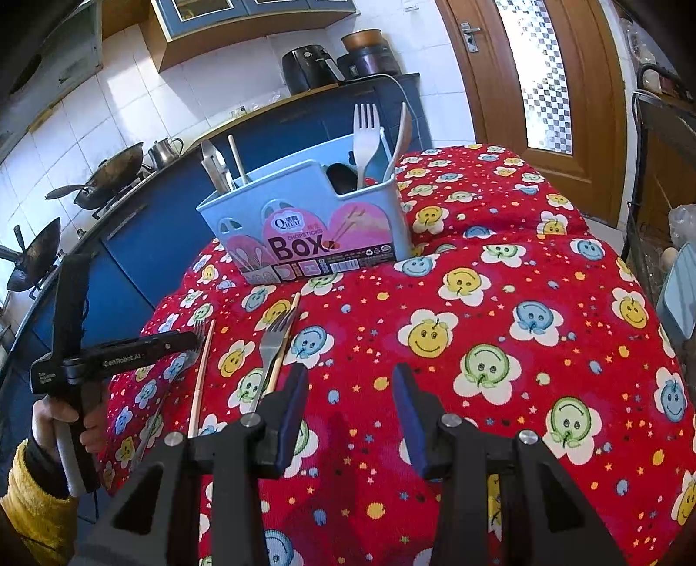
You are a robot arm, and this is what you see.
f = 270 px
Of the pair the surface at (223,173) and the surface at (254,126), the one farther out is the surface at (254,126).
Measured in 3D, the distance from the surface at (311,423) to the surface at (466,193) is 11.4in.
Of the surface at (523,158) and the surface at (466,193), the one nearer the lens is the surface at (466,193).
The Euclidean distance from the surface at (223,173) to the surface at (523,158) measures 56.8in.
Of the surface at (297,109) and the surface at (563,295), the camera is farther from the surface at (297,109).
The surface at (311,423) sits 5.8in from the camera.
